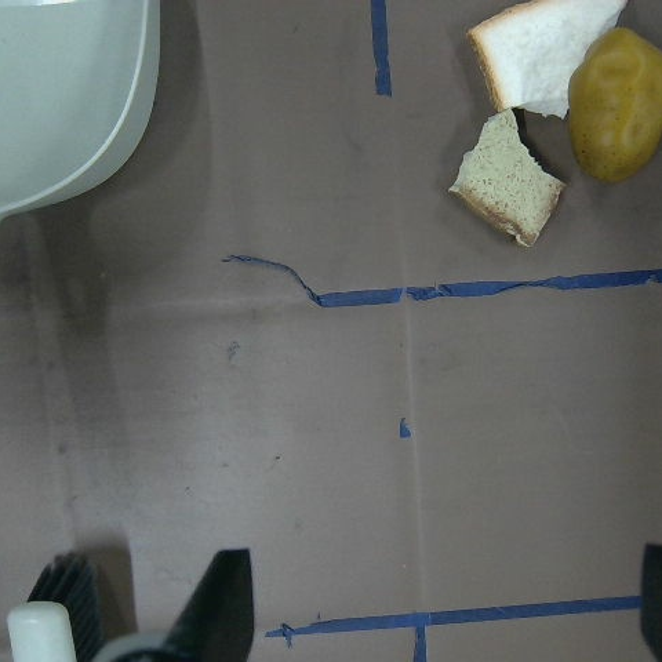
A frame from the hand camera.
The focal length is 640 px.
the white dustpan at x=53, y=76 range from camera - 425 mm
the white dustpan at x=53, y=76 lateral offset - Left by 242 mm
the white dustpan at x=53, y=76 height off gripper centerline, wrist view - Up by 197 mm
